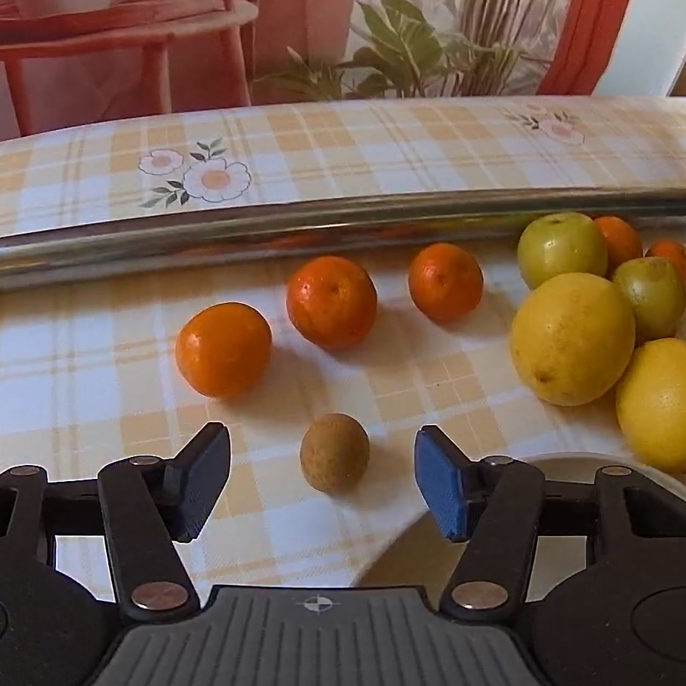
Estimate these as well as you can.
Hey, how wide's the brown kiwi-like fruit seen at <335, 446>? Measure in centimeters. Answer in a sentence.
To fit around the brown kiwi-like fruit seen at <335, 446>, the fingers should spread 2.5 centimeters.
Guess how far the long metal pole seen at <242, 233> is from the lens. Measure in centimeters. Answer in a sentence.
The long metal pole seen at <242, 233> sits 24.4 centimeters from the camera.
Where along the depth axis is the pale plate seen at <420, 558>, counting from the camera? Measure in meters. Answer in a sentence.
Seen from the camera, the pale plate seen at <420, 558> lies at a depth of 0.166 meters.
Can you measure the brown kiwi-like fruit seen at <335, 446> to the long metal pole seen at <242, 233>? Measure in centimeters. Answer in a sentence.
The straight-line distance between the brown kiwi-like fruit seen at <335, 446> and the long metal pole seen at <242, 233> is 10.7 centimeters.
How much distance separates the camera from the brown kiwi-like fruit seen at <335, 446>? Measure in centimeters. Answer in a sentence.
The camera sees the brown kiwi-like fruit seen at <335, 446> at a depth of 18.9 centimeters.
